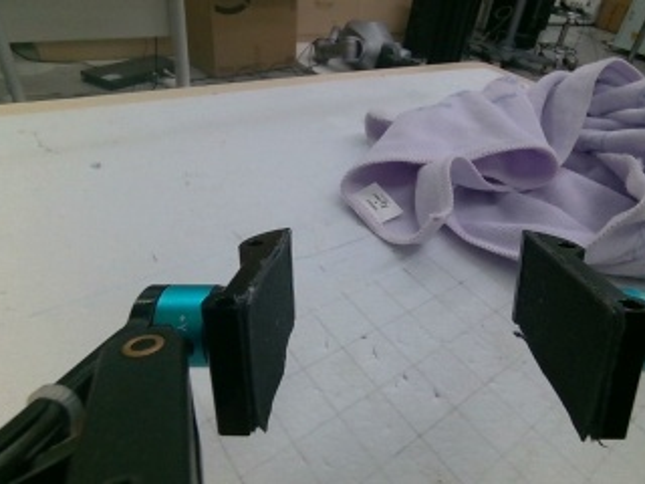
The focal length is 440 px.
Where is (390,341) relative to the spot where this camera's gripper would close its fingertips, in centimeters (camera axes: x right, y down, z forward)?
(1.0, 3.7, 8.1)

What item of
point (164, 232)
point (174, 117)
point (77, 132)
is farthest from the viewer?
point (174, 117)

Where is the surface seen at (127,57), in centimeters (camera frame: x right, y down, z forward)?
(-93.1, -89.1, 219.6)

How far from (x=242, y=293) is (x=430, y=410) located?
12.2 cm

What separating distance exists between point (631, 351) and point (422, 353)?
0.13 m

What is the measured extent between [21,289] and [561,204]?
0.969 ft

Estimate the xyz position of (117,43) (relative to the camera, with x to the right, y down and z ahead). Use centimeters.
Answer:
(-95.6, -93.7, 214.8)

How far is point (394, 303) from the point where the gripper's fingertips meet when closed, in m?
0.10

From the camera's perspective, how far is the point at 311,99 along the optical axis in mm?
416

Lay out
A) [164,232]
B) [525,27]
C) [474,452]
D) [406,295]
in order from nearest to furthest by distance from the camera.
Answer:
[474,452] < [406,295] < [164,232] < [525,27]

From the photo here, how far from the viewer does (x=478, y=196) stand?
278 mm

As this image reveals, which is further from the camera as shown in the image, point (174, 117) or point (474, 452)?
point (174, 117)

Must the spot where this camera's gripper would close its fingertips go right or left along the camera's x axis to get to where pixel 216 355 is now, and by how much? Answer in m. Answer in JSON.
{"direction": "left", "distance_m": 0.037}

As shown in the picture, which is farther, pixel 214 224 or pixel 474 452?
pixel 214 224

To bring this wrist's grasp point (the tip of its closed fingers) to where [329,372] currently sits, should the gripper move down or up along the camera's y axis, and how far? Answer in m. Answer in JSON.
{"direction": "down", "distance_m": 0.045}

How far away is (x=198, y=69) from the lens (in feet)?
7.51

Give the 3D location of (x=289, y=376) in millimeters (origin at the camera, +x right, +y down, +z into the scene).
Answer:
(-13, 53, 174)

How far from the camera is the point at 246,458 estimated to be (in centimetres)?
14.8

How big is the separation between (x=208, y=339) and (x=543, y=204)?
252 mm

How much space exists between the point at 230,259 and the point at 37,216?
0.342 ft

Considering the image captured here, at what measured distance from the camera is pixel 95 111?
0.35 metres

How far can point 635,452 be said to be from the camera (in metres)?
0.16

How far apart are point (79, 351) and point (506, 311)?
19.0 centimetres

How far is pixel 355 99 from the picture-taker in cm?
43.1

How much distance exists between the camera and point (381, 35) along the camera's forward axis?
2.45m

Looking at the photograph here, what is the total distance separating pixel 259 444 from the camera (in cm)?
15.2

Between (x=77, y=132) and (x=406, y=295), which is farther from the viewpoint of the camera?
(x=77, y=132)
